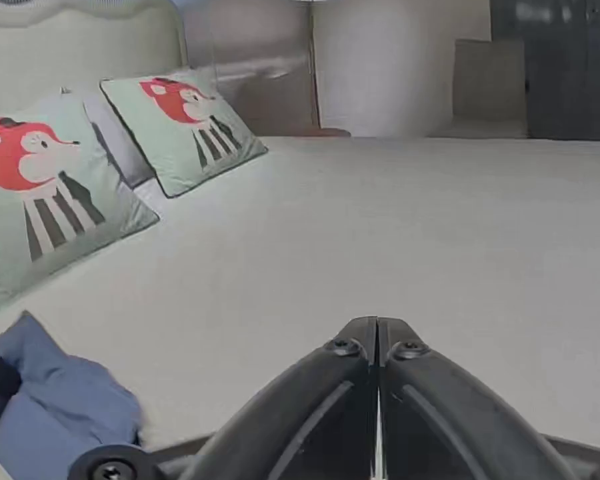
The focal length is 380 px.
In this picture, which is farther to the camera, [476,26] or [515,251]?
[476,26]

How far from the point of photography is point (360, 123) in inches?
109.79

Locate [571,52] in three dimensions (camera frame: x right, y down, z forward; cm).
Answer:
(183.4, -123.8, 188.9)

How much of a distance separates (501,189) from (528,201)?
0.252 ft

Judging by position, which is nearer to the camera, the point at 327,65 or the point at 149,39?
the point at 149,39

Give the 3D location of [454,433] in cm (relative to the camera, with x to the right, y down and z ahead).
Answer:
(2.8, 4.1, 6.7)

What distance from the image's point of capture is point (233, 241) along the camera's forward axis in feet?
2.328

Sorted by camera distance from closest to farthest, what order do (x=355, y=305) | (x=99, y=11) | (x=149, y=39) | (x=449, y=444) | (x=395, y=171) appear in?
(x=449, y=444) < (x=355, y=305) < (x=395, y=171) < (x=99, y=11) < (x=149, y=39)

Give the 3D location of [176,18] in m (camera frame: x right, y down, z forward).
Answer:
(-0.588, -0.914, 1.420)

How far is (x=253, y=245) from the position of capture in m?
0.690

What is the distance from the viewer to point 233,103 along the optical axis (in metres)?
2.006

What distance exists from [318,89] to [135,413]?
2810 mm

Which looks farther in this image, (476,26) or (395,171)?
(476,26)

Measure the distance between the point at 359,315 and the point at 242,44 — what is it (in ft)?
6.435

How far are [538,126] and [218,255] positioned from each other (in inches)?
100.41

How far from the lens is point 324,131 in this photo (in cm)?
196.1

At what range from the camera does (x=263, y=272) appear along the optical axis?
1.977 feet

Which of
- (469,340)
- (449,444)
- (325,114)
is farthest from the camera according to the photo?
(325,114)

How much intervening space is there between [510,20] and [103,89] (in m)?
2.477

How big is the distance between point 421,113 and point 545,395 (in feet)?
8.491

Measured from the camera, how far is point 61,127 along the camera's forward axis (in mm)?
741

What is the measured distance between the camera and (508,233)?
1.893ft

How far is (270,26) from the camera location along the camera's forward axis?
2.169 m
